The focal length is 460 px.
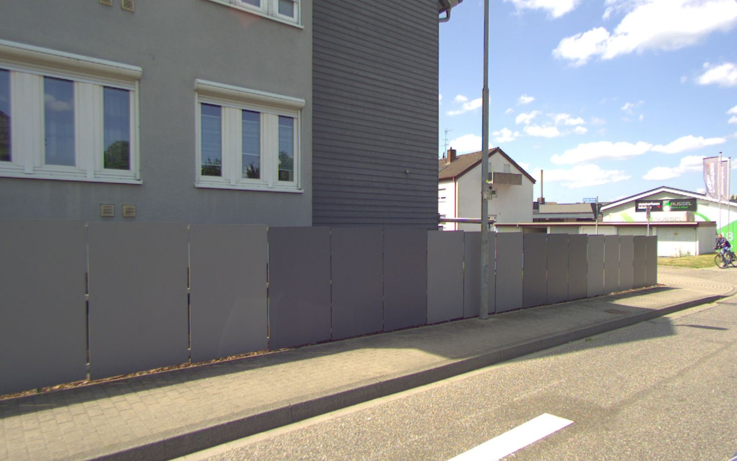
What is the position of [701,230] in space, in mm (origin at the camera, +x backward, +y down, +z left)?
(-32387, 28, -23558)

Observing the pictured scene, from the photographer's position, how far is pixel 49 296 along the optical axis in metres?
4.01

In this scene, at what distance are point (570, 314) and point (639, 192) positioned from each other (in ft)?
154

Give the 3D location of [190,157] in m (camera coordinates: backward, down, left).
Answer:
(-6.60, -1.01, 2.54)

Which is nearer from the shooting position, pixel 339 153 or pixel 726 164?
pixel 339 153

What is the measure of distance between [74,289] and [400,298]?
13.3 ft

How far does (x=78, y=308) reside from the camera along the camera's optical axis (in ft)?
13.6

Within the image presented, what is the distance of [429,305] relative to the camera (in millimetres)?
7071

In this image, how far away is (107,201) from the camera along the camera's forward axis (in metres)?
5.97

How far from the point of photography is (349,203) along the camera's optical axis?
9.84 meters

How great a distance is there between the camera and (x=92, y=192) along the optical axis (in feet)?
19.3

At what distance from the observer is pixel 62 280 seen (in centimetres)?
408

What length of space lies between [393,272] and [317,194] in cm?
331

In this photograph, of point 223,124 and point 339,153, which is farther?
point 339,153

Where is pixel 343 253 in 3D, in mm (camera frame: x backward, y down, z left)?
(-6032, 288, 332)

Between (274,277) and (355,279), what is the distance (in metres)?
1.20

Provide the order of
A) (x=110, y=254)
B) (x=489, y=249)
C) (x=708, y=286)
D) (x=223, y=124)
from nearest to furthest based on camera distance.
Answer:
1. (x=110, y=254)
2. (x=223, y=124)
3. (x=489, y=249)
4. (x=708, y=286)

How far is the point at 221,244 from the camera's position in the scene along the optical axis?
4993 millimetres

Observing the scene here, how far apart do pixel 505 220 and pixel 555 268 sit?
43.1 metres

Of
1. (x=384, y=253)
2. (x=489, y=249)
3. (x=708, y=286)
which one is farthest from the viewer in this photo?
(x=708, y=286)

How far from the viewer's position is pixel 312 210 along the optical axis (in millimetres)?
9275

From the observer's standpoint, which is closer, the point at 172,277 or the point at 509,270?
the point at 172,277

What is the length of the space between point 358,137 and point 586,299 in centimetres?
607
